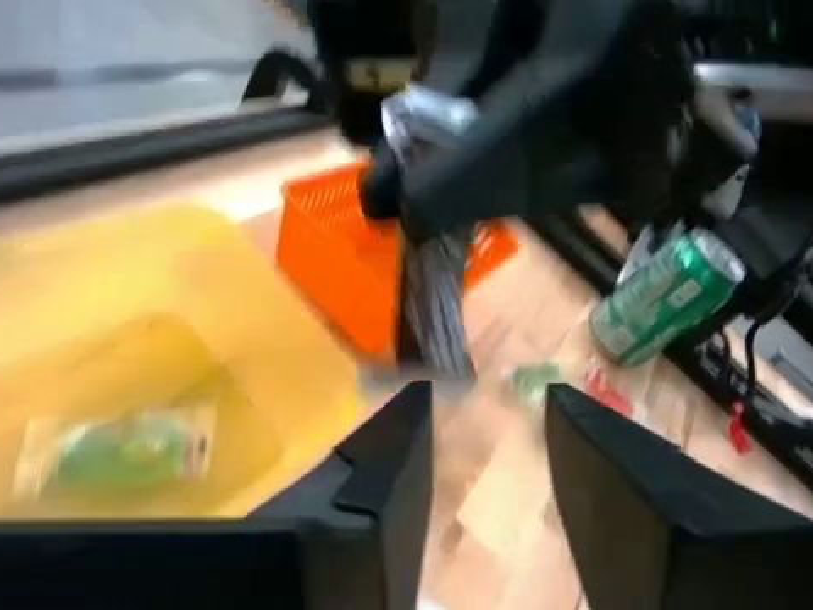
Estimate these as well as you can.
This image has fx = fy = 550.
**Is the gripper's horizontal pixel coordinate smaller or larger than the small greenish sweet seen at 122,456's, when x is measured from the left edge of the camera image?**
larger

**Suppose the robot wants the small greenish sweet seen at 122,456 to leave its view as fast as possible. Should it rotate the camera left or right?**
right

